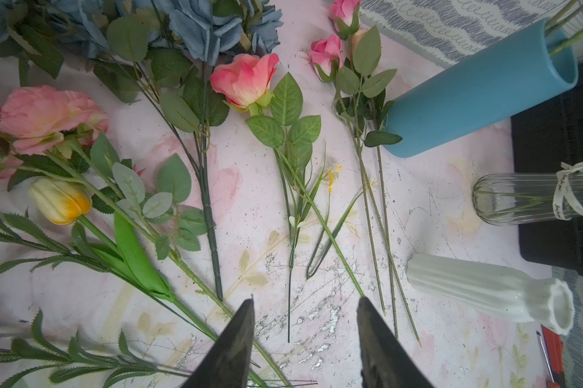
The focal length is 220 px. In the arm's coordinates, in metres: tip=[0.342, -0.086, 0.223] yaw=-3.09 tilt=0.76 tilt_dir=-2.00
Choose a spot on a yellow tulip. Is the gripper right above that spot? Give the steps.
Yellow tulip: pixel (59, 200)
Spot straight below the gripper: (240, 259)
Offset right in the image ~ -0.164 m
Offset up in the image ~ 0.058 m
Image right, in the arm's axes = (cos(yaw), sin(yaw)) = (cos(-3.09), sin(-3.09)) = (-0.999, -0.052)
Image up, in the arm's axes = (-sin(yaw), cos(yaw)) = (0.052, -0.999)
Move = offset right * image right + offset up * image up = -0.164 * (-0.999, -0.052) + 0.058 * (0.052, -0.999) = (0.167, -0.049) m
New position = tip + move = (0.342, -0.086) + (0.167, -0.049) = (0.509, -0.135) m
Length of the move = sqrt(0.167**2 + (-0.049)**2) = 0.174 m
Lined up (within 0.02 m)? 0.174 >= 0.02, so no
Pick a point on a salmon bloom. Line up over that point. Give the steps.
Salmon bloom: pixel (44, 119)
Spot straight below the gripper: (240, 259)
Offset right in the image ~ -0.169 m
Offset up in the image ~ 0.116 m
Image right, in the arm's axes = (cos(yaw), sin(yaw)) = (cos(-3.09), sin(-3.09)) = (-0.999, -0.052)
Image up, in the arm's axes = (-sin(yaw), cos(yaw)) = (0.052, -0.999)
Move = offset right * image right + offset up * image up = -0.169 * (-0.999, -0.052) + 0.116 * (0.052, -0.999) = (0.175, -0.107) m
New position = tip + move = (0.342, -0.086) + (0.175, -0.107) = (0.517, -0.193) m
Length of the move = sqrt(0.175**2 + (-0.107)**2) = 0.205 m
Lined up already (within 0.02 m)? 0.205 >= 0.02, so no
